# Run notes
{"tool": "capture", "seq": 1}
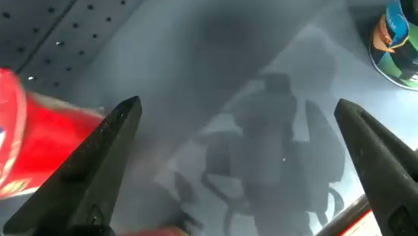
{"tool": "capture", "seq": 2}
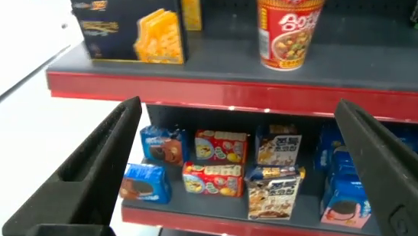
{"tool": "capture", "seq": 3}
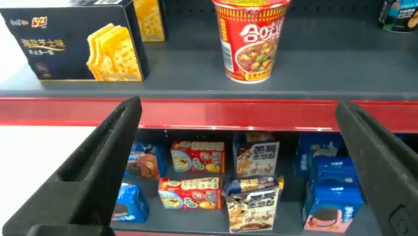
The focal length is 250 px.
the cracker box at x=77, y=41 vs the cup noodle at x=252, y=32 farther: the cracker box
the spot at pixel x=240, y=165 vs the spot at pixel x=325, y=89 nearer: the spot at pixel x=325, y=89
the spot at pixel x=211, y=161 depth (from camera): 69.2 cm
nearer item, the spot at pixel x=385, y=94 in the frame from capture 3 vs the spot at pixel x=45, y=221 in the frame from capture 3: the spot at pixel x=45, y=221 in the frame from capture 3
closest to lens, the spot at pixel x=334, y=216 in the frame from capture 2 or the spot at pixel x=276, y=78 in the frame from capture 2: the spot at pixel x=276, y=78 in the frame from capture 2
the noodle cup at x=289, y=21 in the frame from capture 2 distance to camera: 30.7 cm
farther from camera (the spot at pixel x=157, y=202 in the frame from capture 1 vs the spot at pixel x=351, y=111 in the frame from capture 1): the spot at pixel x=157, y=202 in the frame from capture 1
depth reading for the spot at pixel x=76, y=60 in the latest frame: 34.8 cm
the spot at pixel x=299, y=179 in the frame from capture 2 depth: 51.8 cm
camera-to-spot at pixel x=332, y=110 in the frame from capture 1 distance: 17.8 cm
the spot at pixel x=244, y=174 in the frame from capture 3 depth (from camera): 66.0 cm
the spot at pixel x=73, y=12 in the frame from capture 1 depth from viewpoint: 24.7 cm
